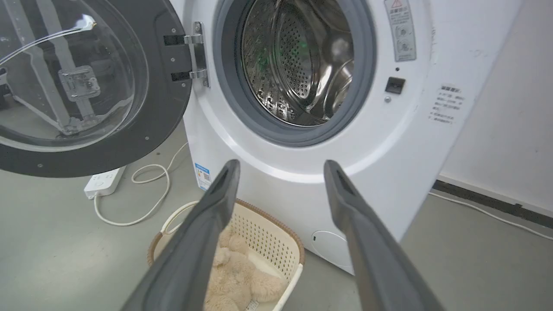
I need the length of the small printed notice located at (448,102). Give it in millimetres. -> 47 millimeters.
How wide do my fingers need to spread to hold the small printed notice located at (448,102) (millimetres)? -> 32 millimeters.
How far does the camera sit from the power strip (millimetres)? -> 768 millimeters.
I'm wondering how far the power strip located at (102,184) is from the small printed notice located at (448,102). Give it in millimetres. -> 1013 millimeters.
